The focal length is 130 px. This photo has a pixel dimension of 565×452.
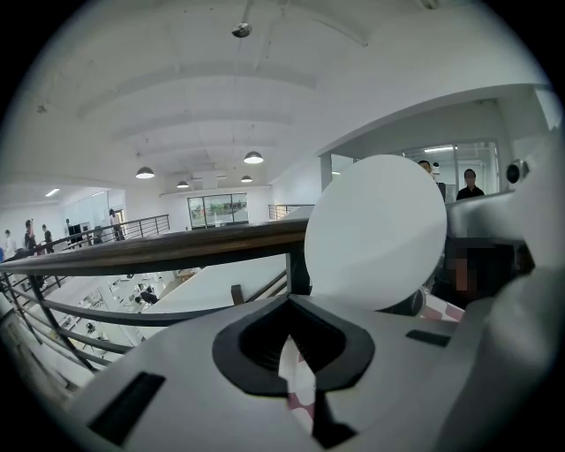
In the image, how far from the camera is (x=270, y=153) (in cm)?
491.7

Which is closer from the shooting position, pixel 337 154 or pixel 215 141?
pixel 337 154

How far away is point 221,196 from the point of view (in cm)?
550.7

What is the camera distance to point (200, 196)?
205.59 inches

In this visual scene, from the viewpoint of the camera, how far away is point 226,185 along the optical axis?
554.8 centimetres

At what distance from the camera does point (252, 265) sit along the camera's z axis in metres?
1.94

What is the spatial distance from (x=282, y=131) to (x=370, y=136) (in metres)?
2.69

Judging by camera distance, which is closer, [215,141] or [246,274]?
[246,274]

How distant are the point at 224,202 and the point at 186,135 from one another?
3121 mm

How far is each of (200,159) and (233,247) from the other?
5.79m

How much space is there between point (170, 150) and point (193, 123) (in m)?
1.54

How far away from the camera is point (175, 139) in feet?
9.36

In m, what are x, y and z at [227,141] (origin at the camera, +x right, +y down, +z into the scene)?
(-1.840, -2.819, 3.721)

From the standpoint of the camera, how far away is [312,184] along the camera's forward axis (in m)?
3.36

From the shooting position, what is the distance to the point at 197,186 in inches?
202.93

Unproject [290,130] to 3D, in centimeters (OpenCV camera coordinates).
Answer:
(20.6, -285.5, 338.1)
